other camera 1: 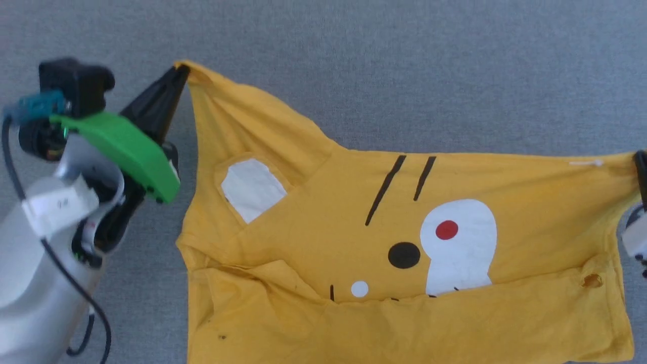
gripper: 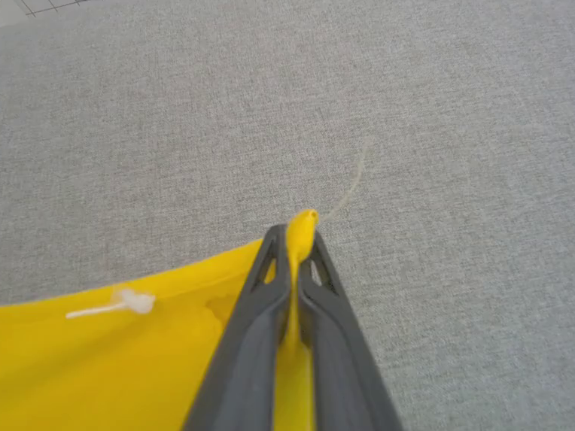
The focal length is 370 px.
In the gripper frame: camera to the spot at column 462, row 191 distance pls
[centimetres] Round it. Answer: Approximately 18 cm.
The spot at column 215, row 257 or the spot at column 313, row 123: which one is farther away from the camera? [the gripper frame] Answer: The spot at column 313, row 123 is the farther one.
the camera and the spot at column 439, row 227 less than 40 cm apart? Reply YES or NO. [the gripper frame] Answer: YES
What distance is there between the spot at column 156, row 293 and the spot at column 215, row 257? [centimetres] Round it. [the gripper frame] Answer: Around 3 cm, point to point.
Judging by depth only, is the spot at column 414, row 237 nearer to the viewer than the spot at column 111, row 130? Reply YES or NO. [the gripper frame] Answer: YES
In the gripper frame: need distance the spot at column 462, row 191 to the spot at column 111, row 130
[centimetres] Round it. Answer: Straight line: 19 cm.
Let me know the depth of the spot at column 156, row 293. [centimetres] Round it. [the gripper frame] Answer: 15 cm, roughly.
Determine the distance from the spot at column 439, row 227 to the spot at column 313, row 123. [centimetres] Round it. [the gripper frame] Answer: It comes to 8 cm.
